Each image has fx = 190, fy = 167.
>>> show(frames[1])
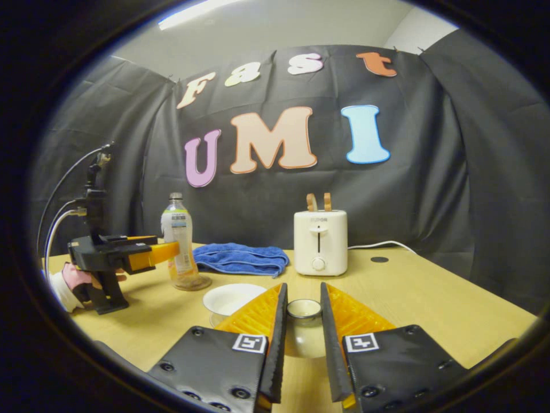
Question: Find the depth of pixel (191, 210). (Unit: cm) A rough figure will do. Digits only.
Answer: 99

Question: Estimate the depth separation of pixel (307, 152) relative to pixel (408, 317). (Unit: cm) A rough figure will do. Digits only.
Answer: 59

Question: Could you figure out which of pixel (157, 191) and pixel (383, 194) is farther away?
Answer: pixel (157, 191)

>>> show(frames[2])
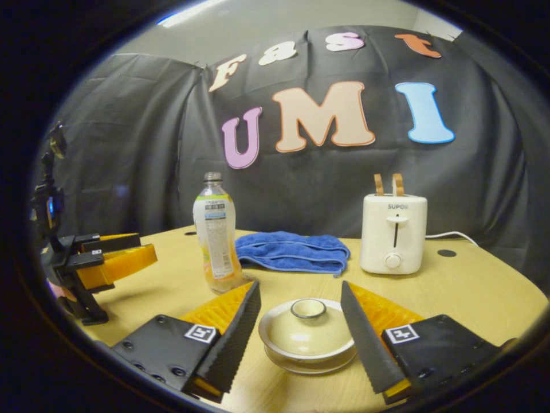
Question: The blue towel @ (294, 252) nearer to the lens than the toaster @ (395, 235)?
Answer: no

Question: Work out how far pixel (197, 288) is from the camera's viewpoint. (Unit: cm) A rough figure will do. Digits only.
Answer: 31

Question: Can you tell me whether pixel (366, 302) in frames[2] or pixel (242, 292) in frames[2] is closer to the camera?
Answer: pixel (366, 302) in frames[2]

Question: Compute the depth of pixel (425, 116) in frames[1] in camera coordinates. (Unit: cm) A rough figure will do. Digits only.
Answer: 50

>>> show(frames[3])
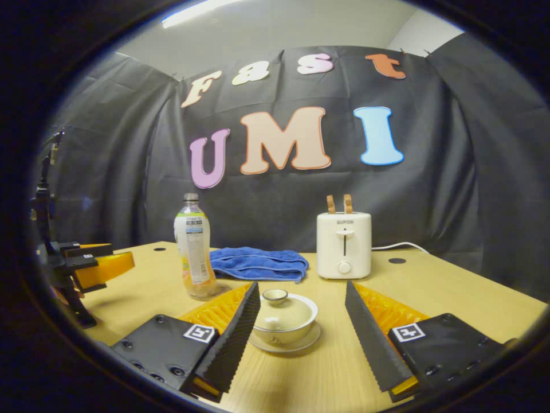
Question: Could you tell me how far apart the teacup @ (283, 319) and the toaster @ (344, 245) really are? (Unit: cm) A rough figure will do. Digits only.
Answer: 27

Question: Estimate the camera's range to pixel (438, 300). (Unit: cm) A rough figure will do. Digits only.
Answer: 18

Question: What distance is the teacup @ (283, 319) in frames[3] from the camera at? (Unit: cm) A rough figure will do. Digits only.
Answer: 16

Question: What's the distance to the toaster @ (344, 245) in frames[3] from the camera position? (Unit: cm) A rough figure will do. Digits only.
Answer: 38

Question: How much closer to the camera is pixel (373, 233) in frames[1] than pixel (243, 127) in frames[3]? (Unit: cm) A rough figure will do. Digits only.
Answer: 23

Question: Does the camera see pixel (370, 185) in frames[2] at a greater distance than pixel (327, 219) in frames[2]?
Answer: no

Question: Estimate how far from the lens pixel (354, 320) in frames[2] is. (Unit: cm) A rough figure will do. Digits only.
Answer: 9

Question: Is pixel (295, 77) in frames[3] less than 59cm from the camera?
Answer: no

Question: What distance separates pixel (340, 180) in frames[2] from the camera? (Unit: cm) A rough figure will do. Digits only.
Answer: 66

